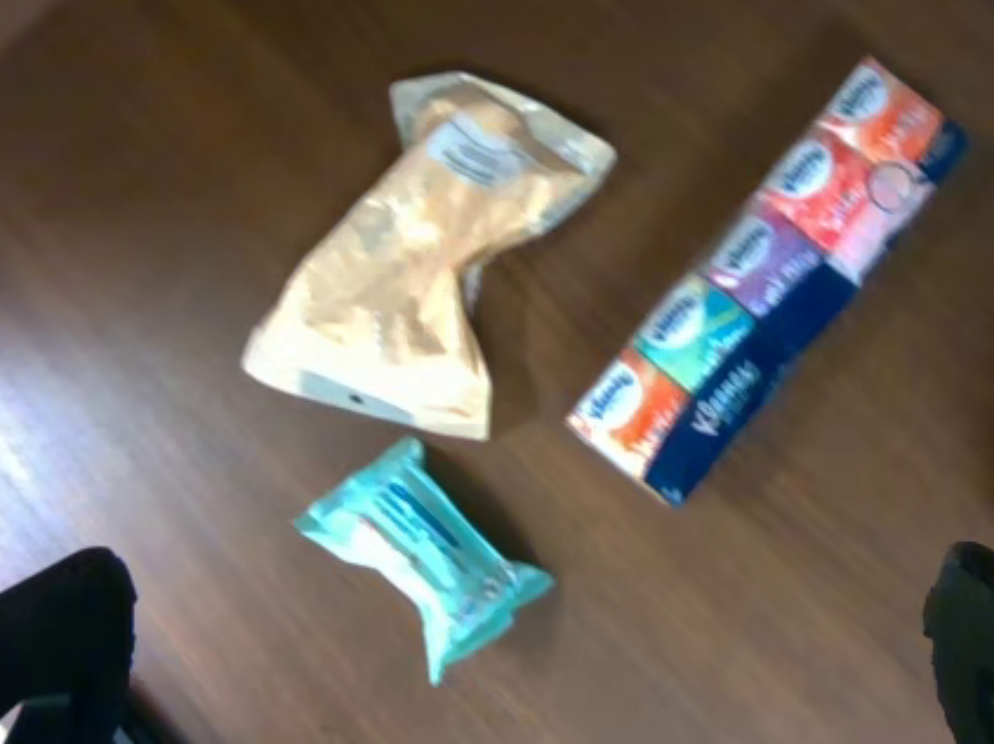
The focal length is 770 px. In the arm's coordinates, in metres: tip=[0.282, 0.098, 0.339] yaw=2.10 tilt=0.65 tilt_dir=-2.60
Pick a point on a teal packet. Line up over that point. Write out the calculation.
Teal packet: at (387, 523)
Where the gripper would land: (559, 499)
Error right in the image ≈ -0.090 m
Error up in the image ≈ -0.012 m
Image right, in the arm's axes = (cos(yaw), sin(yaw)) = (cos(2.10), sin(2.10)) = (-0.505, 0.863)
Image up, in the arm's axes = (-sin(yaw), cos(yaw)) = (-0.863, -0.505)
Move = error right * image right + error up * image up = -0.090 * (-0.505, 0.863) + (-0.012) * (-0.863, -0.505) = (0.056, -0.072) m
Goal = tip + move = (0.282, 0.098) + (0.056, -0.072) = (0.338, 0.026) m
Distance to move = sqrt(0.056^2 + (-0.072)^2) = 0.091 m
Lined up to begin with (within 0.02 m)? 0.091 >= 0.02, so no
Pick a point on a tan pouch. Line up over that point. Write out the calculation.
Tan pouch: at (361, 342)
Where the gripper would land: (559, 499)
Error right in the image ≈ -0.111 m
Error up in the image ≈ 0.085 m
Image right, in the arm's axes = (cos(yaw), sin(yaw)) = (cos(2.10), sin(2.10)) = (-0.505, 0.863)
Image up, in the arm's axes = (-sin(yaw), cos(yaw)) = (-0.863, -0.505)
Move = error right * image right + error up * image up = -0.111 * (-0.505, 0.863) + 0.085 * (-0.863, -0.505) = (-0.017, -0.139) m
Goal = tip + move = (0.282, 0.098) + (-0.017, -0.139) = (0.265, -0.041) m
Distance to move = sqrt((-0.017)^2 + (-0.139)^2) = 0.140 m
Lined up to begin with (within 0.02 m)? 0.140 >= 0.02, so no
